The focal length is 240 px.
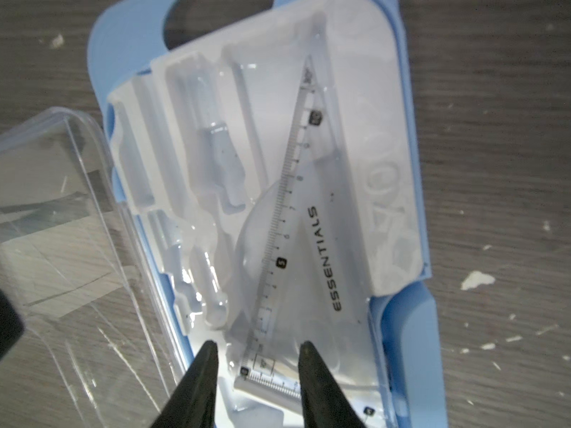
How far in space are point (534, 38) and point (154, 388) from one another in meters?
0.22

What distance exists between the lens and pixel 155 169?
0.08 metres

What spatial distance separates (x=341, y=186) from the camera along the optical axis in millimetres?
76

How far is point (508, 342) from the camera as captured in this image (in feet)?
0.34

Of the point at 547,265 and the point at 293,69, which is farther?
the point at 547,265

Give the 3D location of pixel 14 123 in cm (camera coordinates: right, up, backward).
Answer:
(-13.3, 4.2, -10.7)

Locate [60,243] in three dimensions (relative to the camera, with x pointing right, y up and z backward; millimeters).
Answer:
(-122, -15, -120)

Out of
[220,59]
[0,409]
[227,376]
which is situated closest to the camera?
[220,59]

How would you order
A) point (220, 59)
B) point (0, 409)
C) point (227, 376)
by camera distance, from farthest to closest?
point (0, 409)
point (227, 376)
point (220, 59)

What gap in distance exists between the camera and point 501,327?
4.01 inches

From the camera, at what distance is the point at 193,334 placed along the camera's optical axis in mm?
96

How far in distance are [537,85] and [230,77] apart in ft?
0.32

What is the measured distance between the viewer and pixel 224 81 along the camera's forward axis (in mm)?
73

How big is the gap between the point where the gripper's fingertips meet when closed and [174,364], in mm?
71

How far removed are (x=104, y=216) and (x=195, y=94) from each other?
0.08 metres

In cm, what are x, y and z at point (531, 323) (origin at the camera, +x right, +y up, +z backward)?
(9.4, -3.9, -10.0)

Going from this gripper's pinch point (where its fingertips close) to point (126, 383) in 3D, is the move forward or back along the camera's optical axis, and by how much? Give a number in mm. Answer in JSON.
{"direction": "forward", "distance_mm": 44}

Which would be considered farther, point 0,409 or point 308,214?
point 0,409

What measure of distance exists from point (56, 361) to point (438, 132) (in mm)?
238

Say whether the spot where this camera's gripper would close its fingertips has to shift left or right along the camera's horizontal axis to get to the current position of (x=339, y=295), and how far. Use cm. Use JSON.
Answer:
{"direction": "right", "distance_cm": 2.6}

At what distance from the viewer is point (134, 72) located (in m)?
0.08

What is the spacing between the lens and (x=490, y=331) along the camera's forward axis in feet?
0.34

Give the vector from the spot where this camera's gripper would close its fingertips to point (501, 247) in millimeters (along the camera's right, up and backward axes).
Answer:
(86, 40, 0)

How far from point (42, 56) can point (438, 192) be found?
17.3 centimetres

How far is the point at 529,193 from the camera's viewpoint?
0.09 metres

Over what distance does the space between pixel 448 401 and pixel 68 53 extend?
21.9cm
